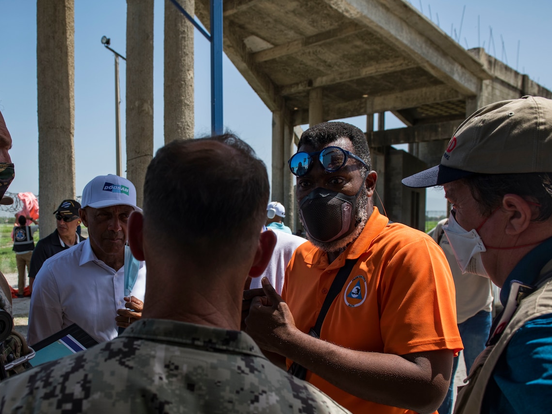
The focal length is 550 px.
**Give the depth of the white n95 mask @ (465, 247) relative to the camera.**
Close to 88.3 cm.

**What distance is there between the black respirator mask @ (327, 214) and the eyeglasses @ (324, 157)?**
11.0 cm

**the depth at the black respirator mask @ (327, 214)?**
Maybe 101.8 cm.

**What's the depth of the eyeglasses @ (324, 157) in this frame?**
It's 103.4 cm away.

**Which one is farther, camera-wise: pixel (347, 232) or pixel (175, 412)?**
Pixel (347, 232).

